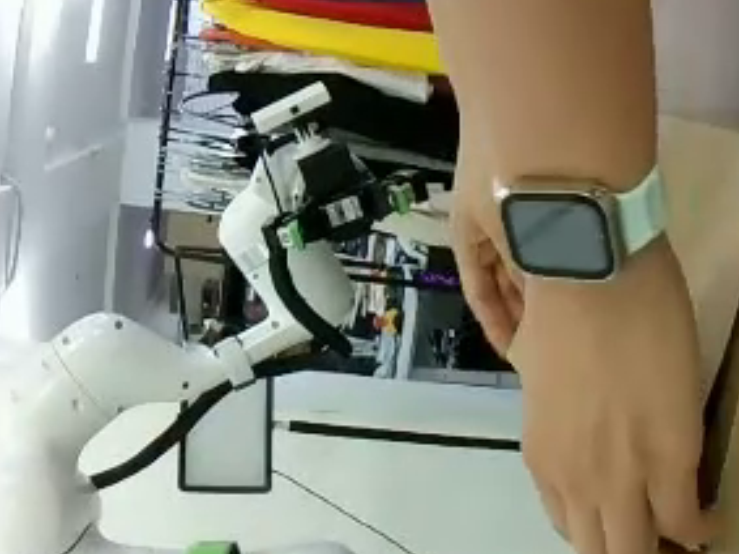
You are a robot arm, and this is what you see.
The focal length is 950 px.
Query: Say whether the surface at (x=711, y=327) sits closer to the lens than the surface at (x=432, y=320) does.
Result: yes
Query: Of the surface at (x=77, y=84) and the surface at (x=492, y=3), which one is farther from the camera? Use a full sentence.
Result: Of the surface at (x=492, y=3) and the surface at (x=77, y=84), the one farther from the camera is the surface at (x=77, y=84).
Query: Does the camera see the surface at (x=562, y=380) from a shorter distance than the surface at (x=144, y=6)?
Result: yes
